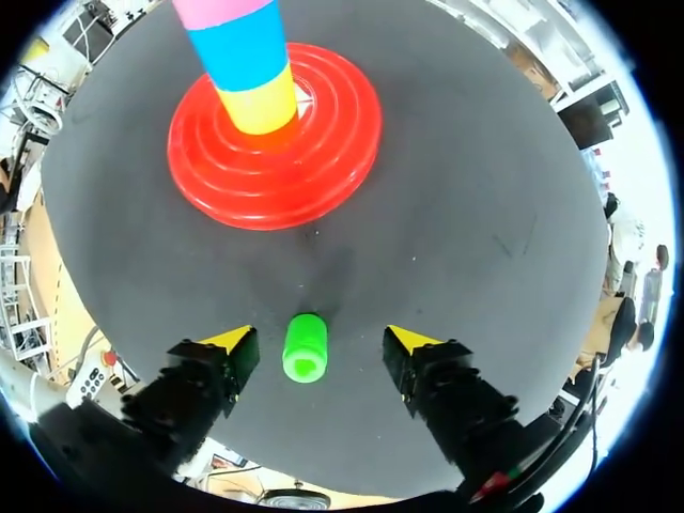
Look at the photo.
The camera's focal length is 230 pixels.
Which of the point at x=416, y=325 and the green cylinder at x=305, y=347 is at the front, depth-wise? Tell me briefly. The green cylinder at x=305, y=347 is nearer the lens.
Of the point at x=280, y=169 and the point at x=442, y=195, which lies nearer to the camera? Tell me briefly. The point at x=280, y=169 is closest.
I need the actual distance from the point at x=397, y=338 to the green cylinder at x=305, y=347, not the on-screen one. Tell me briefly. About 0.046 m.
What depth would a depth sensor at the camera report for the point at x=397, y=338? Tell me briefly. Somewhere near 0.088 m.
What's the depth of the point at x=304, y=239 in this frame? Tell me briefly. That's 0.153 m.
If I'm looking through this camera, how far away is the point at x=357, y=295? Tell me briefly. Roughly 0.154 m.
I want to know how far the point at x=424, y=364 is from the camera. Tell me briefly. I'd say 0.064 m.
